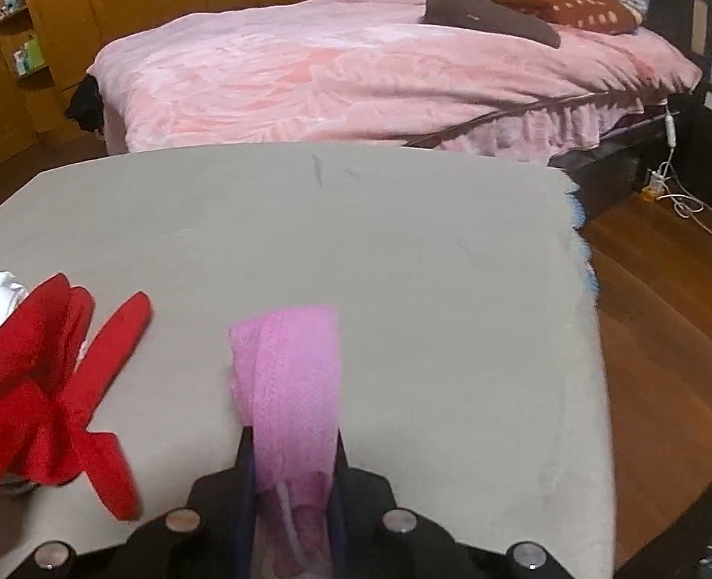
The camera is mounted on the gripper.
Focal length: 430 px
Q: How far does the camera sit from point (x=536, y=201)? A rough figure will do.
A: Approx. 11 inches
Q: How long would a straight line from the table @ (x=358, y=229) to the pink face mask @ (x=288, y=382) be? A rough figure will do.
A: Approx. 6 inches
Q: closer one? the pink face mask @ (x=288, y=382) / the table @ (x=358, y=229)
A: The pink face mask
